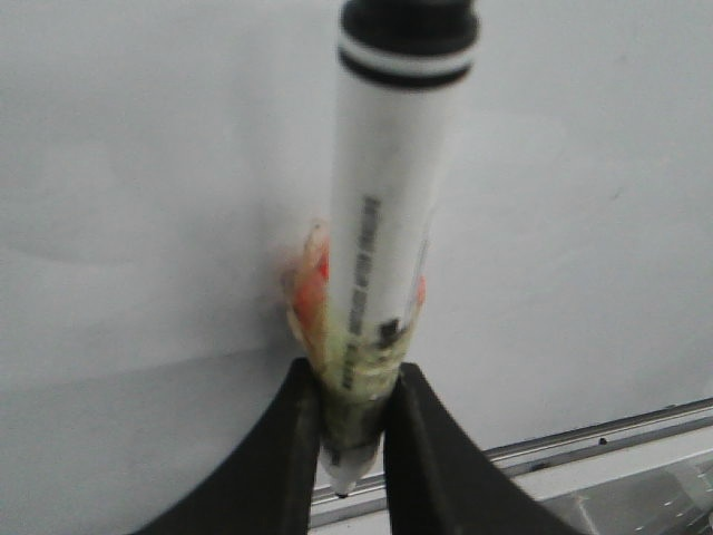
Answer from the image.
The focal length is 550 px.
### Estimate the true distance between point (89, 94) and point (539, 215). Roughly is fine.
4 inches.

### How far into the scene is point (672, 369), counting from the camera? Roughly is fine.
8 inches.

### Can you estimate how far point (672, 369) is from point (413, 295)? Roughly is fine.
5 inches.

### point (467, 350) or point (192, 313) nearer to camera
Point (192, 313).

### What's the distance from my viewpoint to point (400, 476)? Roughly is fine.
4 inches.

### From where this photo was taken, how far away is point (89, 94)? Roughly is fine.
3 inches.

